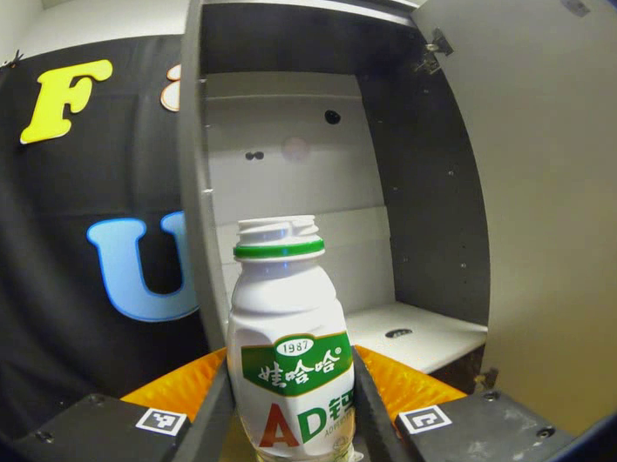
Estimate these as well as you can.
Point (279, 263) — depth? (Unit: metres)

around 0.115 meters

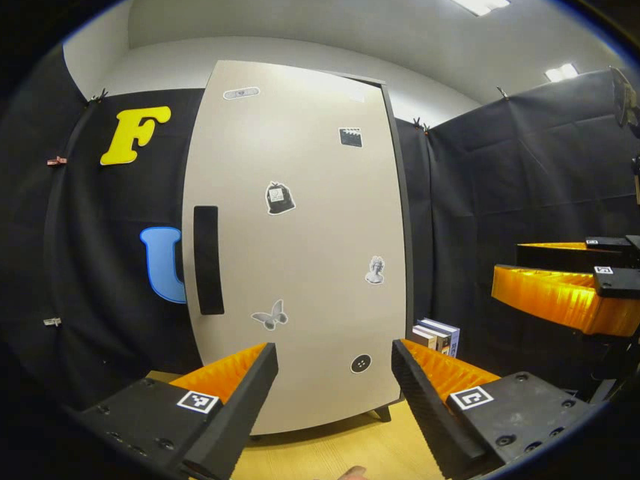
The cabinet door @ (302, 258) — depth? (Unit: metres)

around 0.320 meters

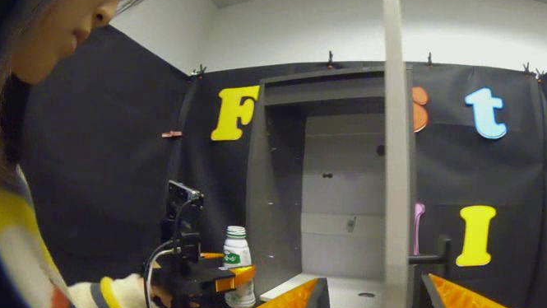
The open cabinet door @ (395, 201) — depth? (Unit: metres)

around 0.145 meters

